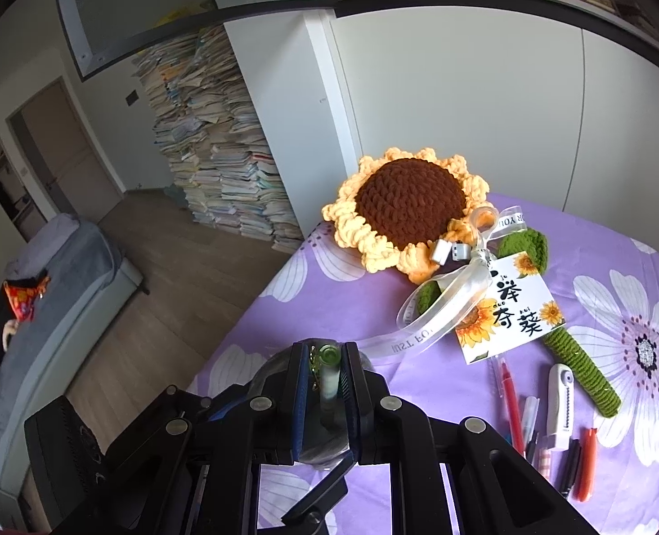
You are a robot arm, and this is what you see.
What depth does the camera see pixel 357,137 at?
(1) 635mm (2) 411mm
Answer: (1)
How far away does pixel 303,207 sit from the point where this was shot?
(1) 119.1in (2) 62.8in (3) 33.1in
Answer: (3)
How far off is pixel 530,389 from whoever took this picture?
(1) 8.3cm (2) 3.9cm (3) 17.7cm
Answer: (3)
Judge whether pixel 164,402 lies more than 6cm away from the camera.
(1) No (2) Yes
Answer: (2)
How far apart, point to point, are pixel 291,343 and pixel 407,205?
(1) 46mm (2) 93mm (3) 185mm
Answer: (3)
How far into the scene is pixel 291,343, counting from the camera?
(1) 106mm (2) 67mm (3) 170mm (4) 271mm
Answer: (4)
